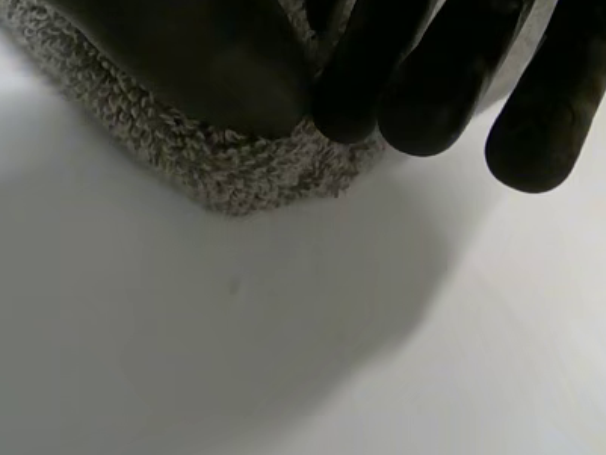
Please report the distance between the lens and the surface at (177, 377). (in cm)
11.3 centimetres
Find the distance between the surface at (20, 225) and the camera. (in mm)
116 millimetres
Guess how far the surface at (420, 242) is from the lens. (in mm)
161 millimetres
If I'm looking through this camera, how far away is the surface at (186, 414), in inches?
4.3 inches
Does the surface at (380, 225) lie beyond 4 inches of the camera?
Yes
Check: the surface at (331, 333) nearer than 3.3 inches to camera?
No
